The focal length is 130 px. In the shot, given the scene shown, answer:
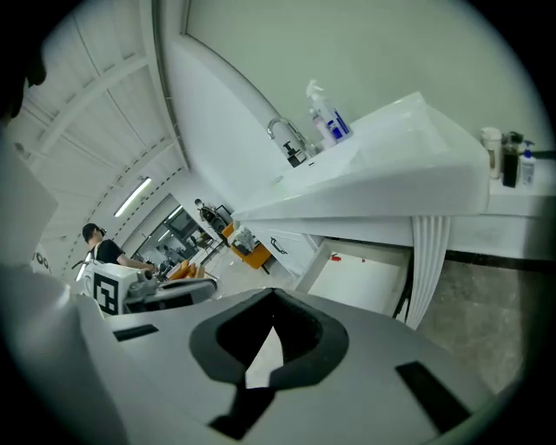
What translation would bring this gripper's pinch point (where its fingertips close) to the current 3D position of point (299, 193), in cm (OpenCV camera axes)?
(4.3, -10.2, 9.6)

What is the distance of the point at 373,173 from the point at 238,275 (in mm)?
2039

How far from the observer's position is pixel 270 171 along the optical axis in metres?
1.072

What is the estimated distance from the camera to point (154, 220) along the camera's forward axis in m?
3.352

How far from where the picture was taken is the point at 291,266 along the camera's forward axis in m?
0.893

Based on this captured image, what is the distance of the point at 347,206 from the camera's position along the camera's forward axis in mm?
141

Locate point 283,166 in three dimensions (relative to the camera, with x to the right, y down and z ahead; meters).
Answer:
(0.052, -0.424, 0.916)

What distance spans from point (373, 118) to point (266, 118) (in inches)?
27.04

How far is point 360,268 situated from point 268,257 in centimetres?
117.0

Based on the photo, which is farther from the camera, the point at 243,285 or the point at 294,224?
the point at 243,285

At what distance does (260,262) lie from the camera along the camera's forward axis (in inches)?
54.02

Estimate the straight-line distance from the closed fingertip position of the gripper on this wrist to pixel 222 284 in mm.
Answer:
2241

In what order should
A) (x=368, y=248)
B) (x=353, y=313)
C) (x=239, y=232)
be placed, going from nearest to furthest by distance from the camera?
(x=353, y=313)
(x=368, y=248)
(x=239, y=232)

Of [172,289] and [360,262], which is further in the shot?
[360,262]

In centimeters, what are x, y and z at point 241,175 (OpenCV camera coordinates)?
(-42.0, -59.6, 150.9)

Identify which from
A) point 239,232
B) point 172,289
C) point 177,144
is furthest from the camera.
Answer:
point 177,144

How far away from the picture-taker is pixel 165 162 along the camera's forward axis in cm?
267.1

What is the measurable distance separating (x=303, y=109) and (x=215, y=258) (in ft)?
12.071

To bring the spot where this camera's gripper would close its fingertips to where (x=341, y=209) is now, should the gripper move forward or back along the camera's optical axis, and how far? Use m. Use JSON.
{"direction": "forward", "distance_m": 0.044}

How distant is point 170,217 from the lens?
358.0 cm

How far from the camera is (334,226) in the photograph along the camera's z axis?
9.79 inches

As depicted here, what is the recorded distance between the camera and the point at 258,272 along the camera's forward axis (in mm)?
1593

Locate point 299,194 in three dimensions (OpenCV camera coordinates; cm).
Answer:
(3.5, -4.6, 19.8)

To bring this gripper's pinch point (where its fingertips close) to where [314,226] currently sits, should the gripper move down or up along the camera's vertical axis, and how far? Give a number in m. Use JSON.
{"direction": "up", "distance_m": 0.048}

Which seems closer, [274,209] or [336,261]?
[274,209]

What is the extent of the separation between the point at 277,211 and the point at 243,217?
14.04 inches

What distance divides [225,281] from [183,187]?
342.4cm
